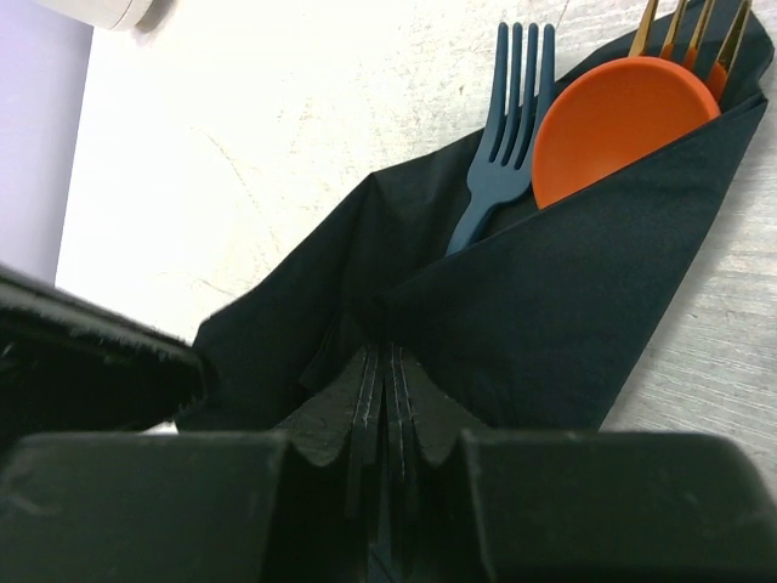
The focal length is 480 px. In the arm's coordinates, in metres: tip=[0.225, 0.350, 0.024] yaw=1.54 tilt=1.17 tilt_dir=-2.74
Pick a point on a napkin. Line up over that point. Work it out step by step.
Napkin: at (529, 324)
Where the gripper would land: (376, 350)
Offset right in the image ≈ 0.049 m
Offset up in the image ≈ 0.006 m
Image right, in the arm's axes = (cos(yaw), sin(yaw)) = (cos(1.54), sin(1.54)) = (0.031, 1.000)
Image up, in the arm's axes = (-sin(yaw), cos(yaw)) = (-1.000, 0.031)
Move = offset right × image right + offset up × image up = 0.049 × (0.031, 1.000) + 0.006 × (-1.000, 0.031) = (-0.004, 0.049) m
Goal = tip + move = (0.225, 0.350) + (-0.004, 0.049) = (0.221, 0.399) m
Length of the move = √((-0.004)² + 0.049²) = 0.049 m
Lined up before moving (within 0.02 m)? 0.049 ≥ 0.02, so no
